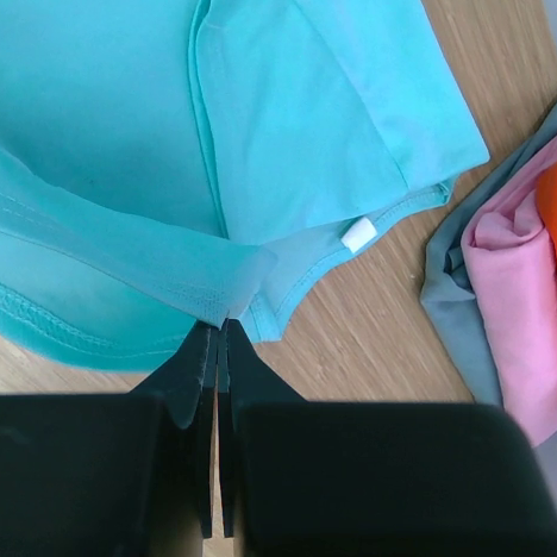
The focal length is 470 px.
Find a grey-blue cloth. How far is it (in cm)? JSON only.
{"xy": [448, 300], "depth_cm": 35.2}
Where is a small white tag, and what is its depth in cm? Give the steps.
Position in the image: (361, 232)
Edges: (347, 247), (371, 223)
Span in the image = √((371 - 347)² + (247 - 223)²) = 34 px
Physical span ≈ 2.4 cm
Distance = focal length · physical span / span in the image = 470 · 2.4 / 34 = 33.2 cm
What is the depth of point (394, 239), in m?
0.359
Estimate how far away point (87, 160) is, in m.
0.256
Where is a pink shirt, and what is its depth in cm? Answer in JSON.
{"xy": [506, 244], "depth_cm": 31.4}
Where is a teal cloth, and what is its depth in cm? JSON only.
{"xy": [101, 169], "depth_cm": 26.0}
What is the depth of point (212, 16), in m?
0.261
